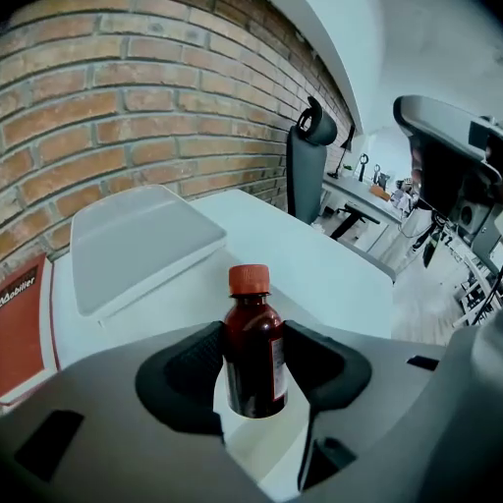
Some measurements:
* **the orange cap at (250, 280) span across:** 2.0 cm
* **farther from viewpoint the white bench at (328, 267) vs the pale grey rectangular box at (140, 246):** The white bench
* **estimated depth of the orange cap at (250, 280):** 10.4 cm
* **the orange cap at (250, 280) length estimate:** 2.9 cm
